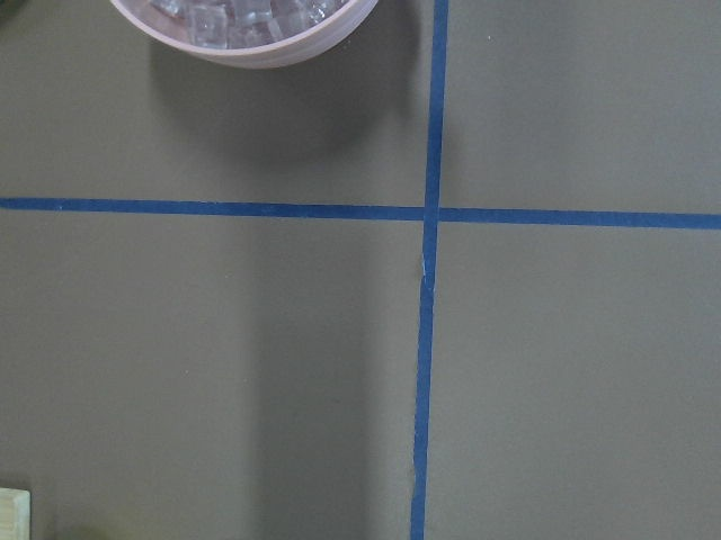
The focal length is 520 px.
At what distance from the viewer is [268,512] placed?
0.38m

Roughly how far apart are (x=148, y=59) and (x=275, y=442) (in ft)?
0.99

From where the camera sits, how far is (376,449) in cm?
37.2

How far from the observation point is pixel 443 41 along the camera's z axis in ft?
1.19

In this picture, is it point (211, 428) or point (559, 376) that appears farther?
point (211, 428)

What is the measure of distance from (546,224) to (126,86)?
0.33 m

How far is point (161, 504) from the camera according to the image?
39.1cm

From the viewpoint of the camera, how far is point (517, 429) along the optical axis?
1.184 feet

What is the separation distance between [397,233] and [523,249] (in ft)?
0.29

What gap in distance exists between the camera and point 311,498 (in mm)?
378

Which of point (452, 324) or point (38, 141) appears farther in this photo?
point (38, 141)

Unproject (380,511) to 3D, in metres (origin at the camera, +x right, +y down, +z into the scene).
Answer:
(0.014, 0.175, 0.373)

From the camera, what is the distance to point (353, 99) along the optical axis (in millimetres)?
372

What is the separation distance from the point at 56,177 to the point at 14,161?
3.9cm

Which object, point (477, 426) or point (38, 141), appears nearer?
point (477, 426)

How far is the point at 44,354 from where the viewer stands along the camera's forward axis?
401 millimetres

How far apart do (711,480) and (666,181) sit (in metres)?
0.20

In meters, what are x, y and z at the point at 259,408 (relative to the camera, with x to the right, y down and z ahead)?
(-0.074, 0.104, 0.382)

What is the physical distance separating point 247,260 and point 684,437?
0.33 meters

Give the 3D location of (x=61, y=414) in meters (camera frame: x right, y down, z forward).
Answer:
(-0.231, 0.113, 0.400)

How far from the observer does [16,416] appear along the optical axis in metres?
0.41
